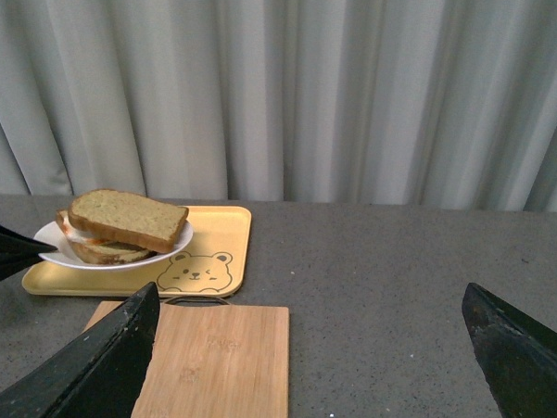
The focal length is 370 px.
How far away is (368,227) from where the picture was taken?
655 mm

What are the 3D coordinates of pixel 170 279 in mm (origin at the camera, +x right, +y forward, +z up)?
(-152, 520, -100)

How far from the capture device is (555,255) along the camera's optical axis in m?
0.58

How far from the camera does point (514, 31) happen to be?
55.8 cm

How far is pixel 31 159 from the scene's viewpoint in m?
0.69

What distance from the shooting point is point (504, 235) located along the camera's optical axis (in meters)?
0.63

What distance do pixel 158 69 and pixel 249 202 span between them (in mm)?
291

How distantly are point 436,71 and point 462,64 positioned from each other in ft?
0.20

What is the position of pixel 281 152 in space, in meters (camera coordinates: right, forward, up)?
(0.005, 0.692, 0.106)

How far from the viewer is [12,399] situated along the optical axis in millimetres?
61

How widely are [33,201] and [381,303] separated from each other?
67.8 cm

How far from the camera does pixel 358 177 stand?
0.74m

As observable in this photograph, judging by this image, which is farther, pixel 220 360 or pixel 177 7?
pixel 177 7

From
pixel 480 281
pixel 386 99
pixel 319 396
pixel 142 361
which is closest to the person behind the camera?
pixel 142 361

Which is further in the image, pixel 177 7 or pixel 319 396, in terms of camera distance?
pixel 177 7

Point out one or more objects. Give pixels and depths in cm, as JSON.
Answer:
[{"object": "plate", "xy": [71, 259], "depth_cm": 47.3}]

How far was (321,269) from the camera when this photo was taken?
54.8cm

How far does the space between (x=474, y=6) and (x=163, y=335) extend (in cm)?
65.7
